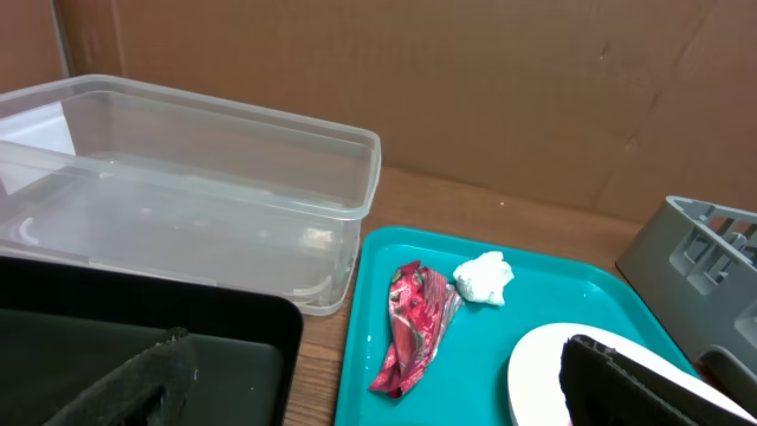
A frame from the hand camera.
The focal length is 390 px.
In this picture, the white tissue seen at column 481, row 276 is positioned, with respect to the black tray seen at column 83, row 314, to the right.
From the camera's view, relative to the black tray seen at column 83, row 314, the red wrapper seen at column 424, row 297 is on the right.
